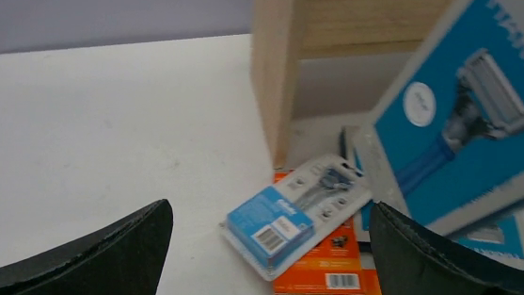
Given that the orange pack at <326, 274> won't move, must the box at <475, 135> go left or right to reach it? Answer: left
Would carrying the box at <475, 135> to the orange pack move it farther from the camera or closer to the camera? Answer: farther
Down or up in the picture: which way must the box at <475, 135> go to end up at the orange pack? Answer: down
